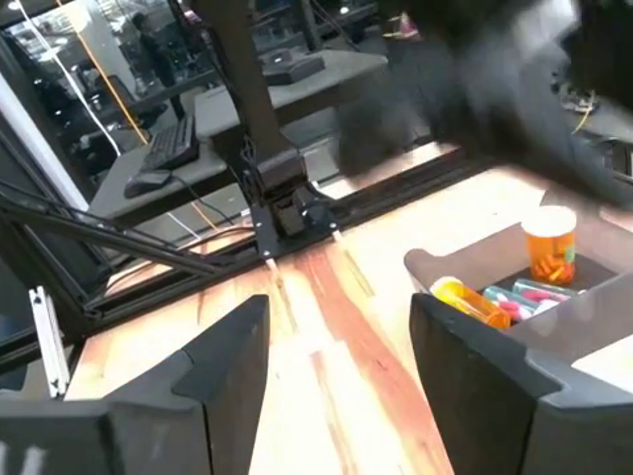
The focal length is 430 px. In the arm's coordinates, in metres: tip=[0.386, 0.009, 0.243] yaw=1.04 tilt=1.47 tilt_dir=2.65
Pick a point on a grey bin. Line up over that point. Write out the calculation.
Grey bin: pixel (561, 285)
Spot straight below the gripper: below the picture
Gap right in the picture ≈ 0.172 m
Gap up in the picture ≈ 0.267 m
Picture right, in the arm's axes = (cos(yaw), sin(yaw)) = (cos(1.04), sin(1.04)) = (0.506, 0.862)
Picture up, in the arm's axes = (-sin(yaw), cos(yaw)) = (-0.862, 0.506)
Move = gap right · picture right + gap up · picture up = 0.172 · (0.506, 0.862) + 0.267 · (-0.862, 0.506) = (-0.143, 0.283) m
New position = tip + move = (0.386, 0.009) + (-0.143, 0.283) = (0.243, 0.292) m
Distance to move = √((-0.143)² + 0.283²) = 0.317 m
Already lined up (within 0.02 m)? 0.317 ≥ 0.02, so no
